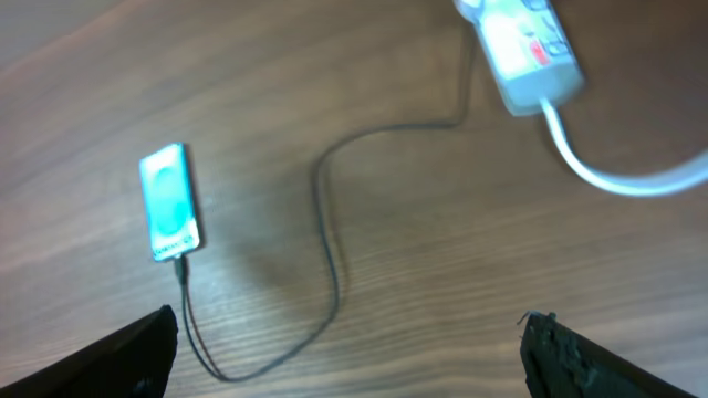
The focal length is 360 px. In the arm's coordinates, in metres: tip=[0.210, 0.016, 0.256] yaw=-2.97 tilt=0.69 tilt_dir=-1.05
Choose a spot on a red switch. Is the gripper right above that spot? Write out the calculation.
Red switch: pixel (540, 50)
Going straight down, the gripper lands at: (427, 291)
Error right in the image: about 0.116 m
Error up in the image: about 0.225 m
Image right, in the arm's axes = (cos(yaw), sin(yaw)) = (cos(-2.97), sin(-2.97)) = (-0.985, -0.171)
Image up, in the arm's axes = (-sin(yaw), cos(yaw)) = (0.171, -0.985)
Move = error right * image right + error up * image up = 0.116 * (-0.985, -0.171) + 0.225 * (0.171, -0.985) = (-0.076, -0.241) m
Goal = tip + move = (0.210, 0.016) + (-0.076, -0.241) = (0.134, -0.225) m
Length of the move = sqrt((-0.076)^2 + (-0.241)^2) = 0.253 m
Lined up (within 0.02 m)? 0.253 >= 0.02, so no
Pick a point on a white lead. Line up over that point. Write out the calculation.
White lead: pixel (622, 186)
Going straight down, the gripper lands at: (427, 291)
Error right in the image: about 0.174 m
Error up in the image: about 0.094 m
Image right, in the arm's axes = (cos(yaw), sin(yaw)) = (cos(-2.97), sin(-2.97)) = (-0.985, -0.171)
Image up, in the arm's axes = (-sin(yaw), cos(yaw)) = (0.171, -0.985)
Move = error right * image right + error up * image up = 0.174 * (-0.985, -0.171) + 0.094 * (0.171, -0.985) = (-0.155, -0.122) m
Goal = tip + move = (0.210, 0.016) + (-0.155, -0.122) = (0.055, -0.106) m
Length of the move = sqrt((-0.155)^2 + (-0.122)^2) = 0.197 m
Already lined up (within 0.02 m)? 0.197 >= 0.02, so no
